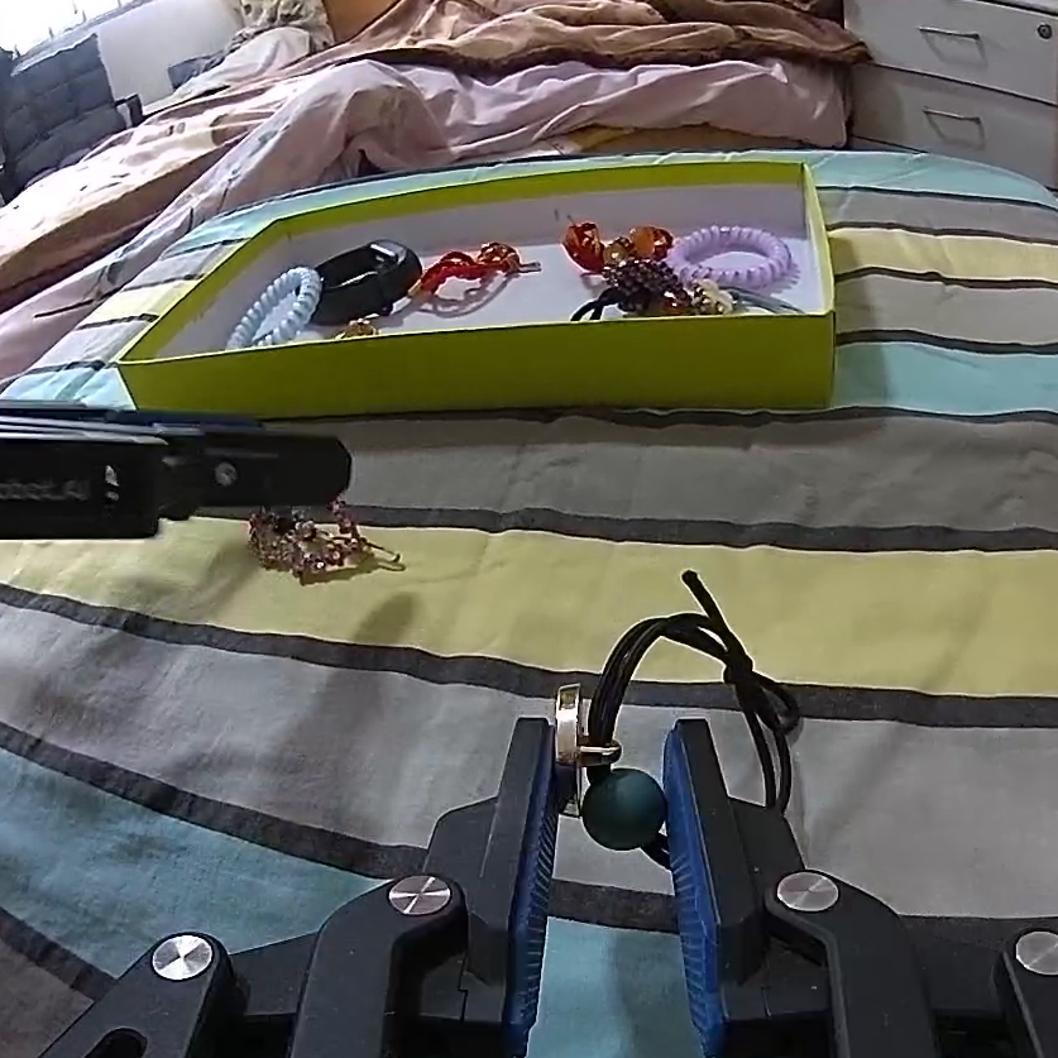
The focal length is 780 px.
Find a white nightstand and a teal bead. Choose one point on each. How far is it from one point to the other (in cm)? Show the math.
White nightstand: pixel (1020, 81), depth ≈ 85.4 cm
Teal bead: pixel (626, 805), depth ≈ 11.9 cm
Offset across the image ≈ 93.5 cm
Depth offset = 85.4 - 11.9 = 73.5 cm
Straight-line distance = sqrt(offset across the image^2 + depth offset^2) = sqrt(93.5^2 + 73.5^2) = 118.9 cm
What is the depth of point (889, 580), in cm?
18.2
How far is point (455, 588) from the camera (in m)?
0.201
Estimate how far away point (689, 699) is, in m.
0.167
